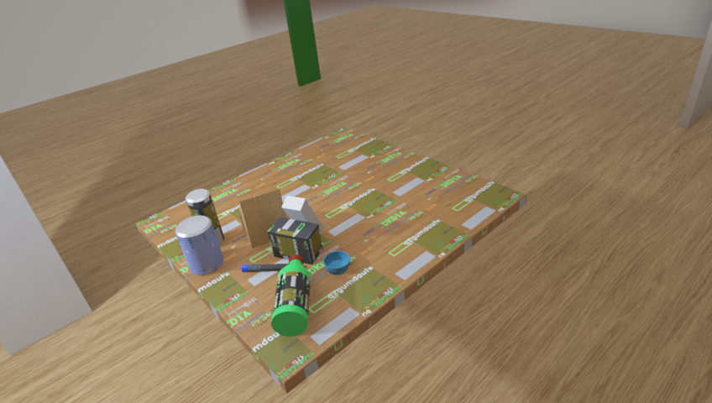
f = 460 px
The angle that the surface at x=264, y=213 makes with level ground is 90 degrees.
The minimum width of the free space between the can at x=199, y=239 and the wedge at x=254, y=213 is 66 millimetres.
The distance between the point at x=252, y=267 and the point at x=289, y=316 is 213 millimetres.
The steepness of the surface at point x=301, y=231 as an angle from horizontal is 0 degrees.
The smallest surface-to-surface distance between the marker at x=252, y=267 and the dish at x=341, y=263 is 39 millimetres.
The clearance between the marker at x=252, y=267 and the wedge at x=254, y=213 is 69 millimetres.
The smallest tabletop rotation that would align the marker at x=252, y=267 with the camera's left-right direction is 4 degrees.
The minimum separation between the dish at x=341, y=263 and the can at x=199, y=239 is 231 millimetres.
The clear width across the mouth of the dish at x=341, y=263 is 52 millimetres.
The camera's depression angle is 33 degrees.
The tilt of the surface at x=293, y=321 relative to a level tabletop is 90 degrees.
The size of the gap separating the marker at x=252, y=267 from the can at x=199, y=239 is 54 millimetres.
